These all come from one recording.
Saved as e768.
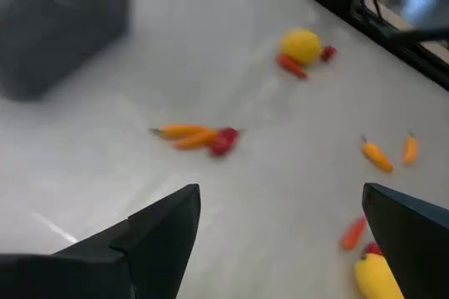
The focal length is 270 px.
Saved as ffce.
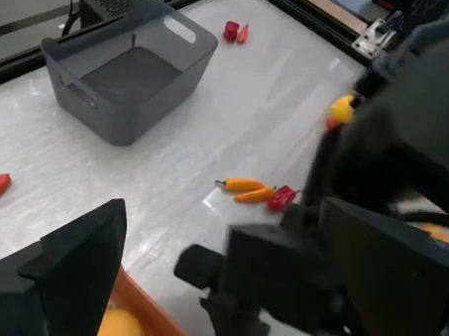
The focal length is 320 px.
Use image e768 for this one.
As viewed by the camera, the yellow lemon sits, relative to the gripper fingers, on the right.
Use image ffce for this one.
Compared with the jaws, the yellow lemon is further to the left in the image.
